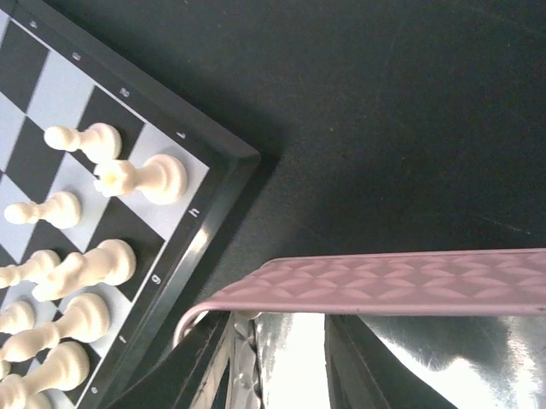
- Tell me how far into the scene the spot at pixel (482, 265) sits, measured from the camera.
- About 8.1 centimetres.
- Hey, which is nearer the camera, the spot at pixel (287, 288) or the spot at pixel (94, 25)?
- The spot at pixel (287, 288).
- How far from the camera would you say the spot at pixel (159, 49) is?
- 13.9 centimetres or so.
- What's the range from the camera to the spot at pixel (206, 38)?
- Its depth is about 13.1 centimetres.
- Estimate the distance between the camera and the spot at pixel (417, 307).
- Close to 6.2 centimetres.
